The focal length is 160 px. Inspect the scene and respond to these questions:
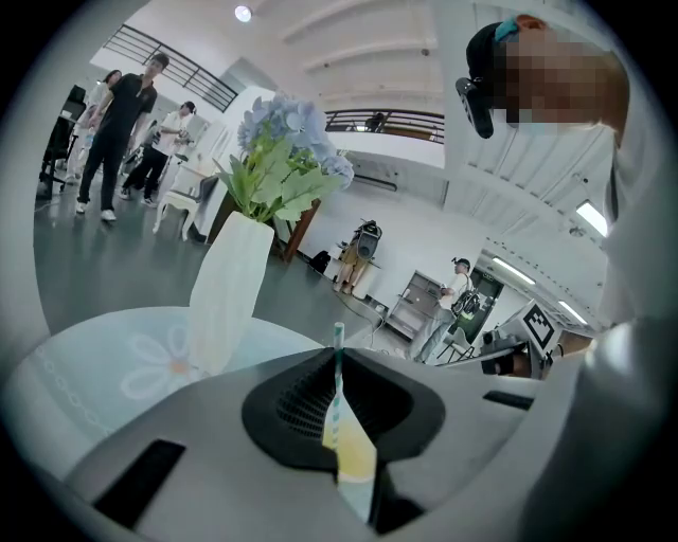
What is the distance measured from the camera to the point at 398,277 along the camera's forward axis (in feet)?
9.657

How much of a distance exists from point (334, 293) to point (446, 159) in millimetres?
2523

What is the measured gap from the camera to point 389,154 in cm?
205.3

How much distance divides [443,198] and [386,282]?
6.449ft

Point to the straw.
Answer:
(337,364)

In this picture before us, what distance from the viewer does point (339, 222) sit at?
11.321 feet

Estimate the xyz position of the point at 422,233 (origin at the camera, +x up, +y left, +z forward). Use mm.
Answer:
(730, -1597, 2828)

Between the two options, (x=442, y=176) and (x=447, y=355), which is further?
(x=447, y=355)

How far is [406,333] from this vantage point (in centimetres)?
266.5

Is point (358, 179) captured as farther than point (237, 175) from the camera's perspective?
Yes

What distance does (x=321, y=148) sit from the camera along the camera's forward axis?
14.2 cm

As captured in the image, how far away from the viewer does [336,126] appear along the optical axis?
2808mm

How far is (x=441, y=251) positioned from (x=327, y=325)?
8.116ft

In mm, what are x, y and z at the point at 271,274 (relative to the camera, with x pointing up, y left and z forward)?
(-44, 888, 2031)

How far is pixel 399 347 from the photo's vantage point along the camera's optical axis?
7.573 ft

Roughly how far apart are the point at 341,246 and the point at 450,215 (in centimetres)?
223.6

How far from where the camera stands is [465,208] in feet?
7.929

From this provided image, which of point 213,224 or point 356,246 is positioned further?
point 356,246
